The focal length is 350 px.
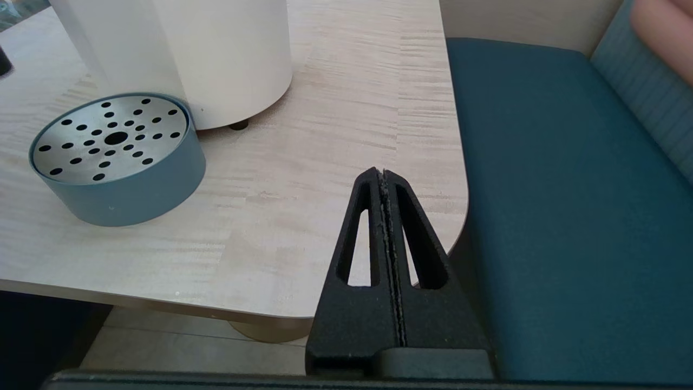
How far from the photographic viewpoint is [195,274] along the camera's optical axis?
25.6 cm

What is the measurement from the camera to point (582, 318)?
1.707 feet

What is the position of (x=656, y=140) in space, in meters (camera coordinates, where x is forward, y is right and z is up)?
(0.815, 0.723, 0.138)

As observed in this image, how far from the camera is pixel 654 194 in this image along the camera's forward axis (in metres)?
0.690

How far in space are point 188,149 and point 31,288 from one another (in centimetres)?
15.0

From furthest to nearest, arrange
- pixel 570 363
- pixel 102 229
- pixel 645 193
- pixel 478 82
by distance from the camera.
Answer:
pixel 478 82
pixel 645 193
pixel 570 363
pixel 102 229

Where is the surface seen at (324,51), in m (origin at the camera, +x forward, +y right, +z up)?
(0.486, -0.034, 0.205)

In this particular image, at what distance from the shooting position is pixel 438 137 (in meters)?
0.347

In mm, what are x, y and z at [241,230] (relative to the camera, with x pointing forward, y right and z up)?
(282, -86, -26)

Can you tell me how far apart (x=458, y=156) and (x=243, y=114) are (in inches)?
8.63

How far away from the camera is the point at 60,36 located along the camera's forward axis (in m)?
0.542

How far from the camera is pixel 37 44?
0.526 meters

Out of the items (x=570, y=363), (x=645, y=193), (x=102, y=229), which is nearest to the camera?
(x=102, y=229)

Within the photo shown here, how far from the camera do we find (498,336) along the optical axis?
51.3 centimetres

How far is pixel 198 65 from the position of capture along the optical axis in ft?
1.008

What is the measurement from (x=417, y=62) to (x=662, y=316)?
1.726ft

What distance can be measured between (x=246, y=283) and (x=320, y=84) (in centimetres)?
26.8

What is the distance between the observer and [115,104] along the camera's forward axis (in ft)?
1.053

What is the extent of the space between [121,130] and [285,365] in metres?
0.807

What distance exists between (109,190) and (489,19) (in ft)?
4.369

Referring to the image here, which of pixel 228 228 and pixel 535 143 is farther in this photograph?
pixel 535 143

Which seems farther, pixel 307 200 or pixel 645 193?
pixel 645 193

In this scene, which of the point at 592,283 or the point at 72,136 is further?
the point at 592,283
